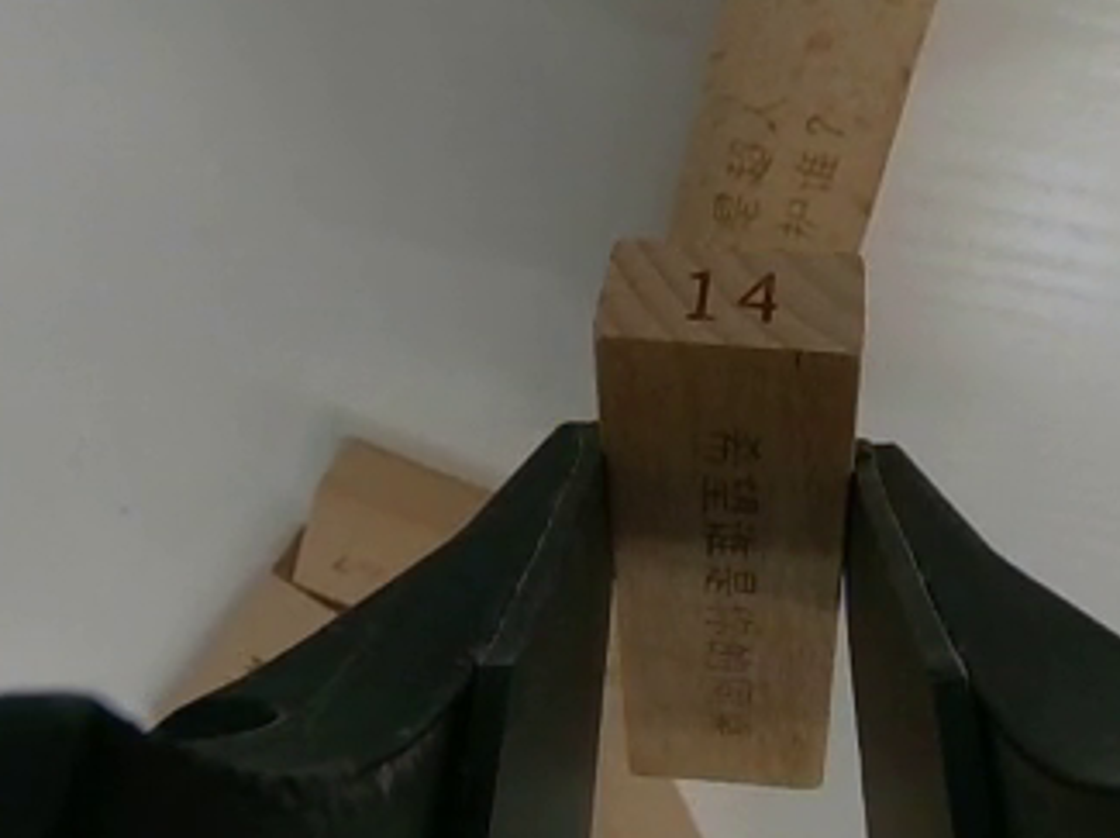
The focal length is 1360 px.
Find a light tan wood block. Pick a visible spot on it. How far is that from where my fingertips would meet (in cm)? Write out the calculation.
Where the fingertips would meet: at (719, 466), depth: about 14.9 cm
Light tan wood block: at (832, 8), depth: about 15.3 cm
Forward = object depth - fingertip depth = 15.3 - 14.9 = 0.4 cm
Right of the fingertips: about 1.3 cm
Down from the fingertips: about -5.1 cm
Distance = sqrt(forward^2 + right^2 + down^2) = sqrt(0.4^2 + 1.3^2 + (-5.1)^2) = 5.3 cm
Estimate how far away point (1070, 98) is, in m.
0.185
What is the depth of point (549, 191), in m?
0.206
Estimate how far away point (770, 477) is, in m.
0.133
